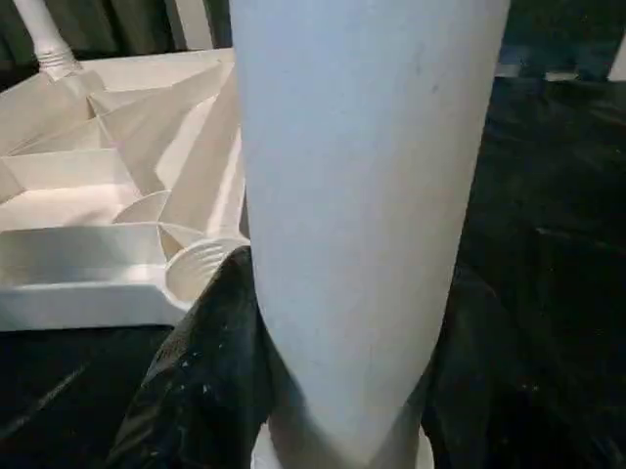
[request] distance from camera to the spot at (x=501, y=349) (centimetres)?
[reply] around 6.7 cm
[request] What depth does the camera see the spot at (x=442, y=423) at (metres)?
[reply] around 0.078 m
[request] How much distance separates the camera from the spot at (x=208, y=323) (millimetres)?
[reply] around 72 mm
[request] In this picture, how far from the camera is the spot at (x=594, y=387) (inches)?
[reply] around 6.8 in
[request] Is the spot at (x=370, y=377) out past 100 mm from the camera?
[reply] no
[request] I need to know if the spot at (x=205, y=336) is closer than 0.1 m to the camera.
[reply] yes
